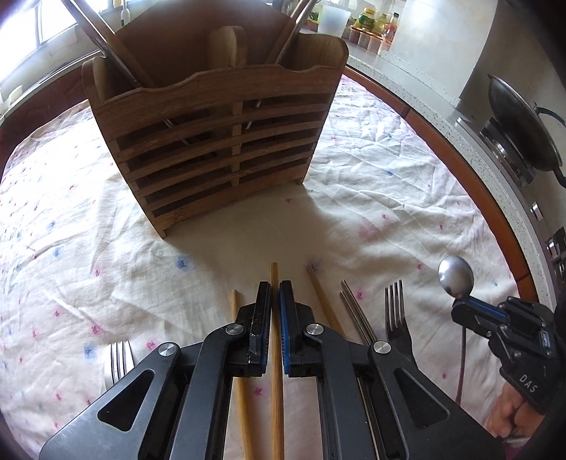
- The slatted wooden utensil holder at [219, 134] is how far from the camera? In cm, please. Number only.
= 11.5
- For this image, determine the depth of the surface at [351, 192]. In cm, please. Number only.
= 20.7
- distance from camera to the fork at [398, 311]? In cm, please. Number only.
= 14.7
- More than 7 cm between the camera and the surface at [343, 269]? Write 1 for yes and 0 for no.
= 1
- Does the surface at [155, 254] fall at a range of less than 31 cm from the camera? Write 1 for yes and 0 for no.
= 1
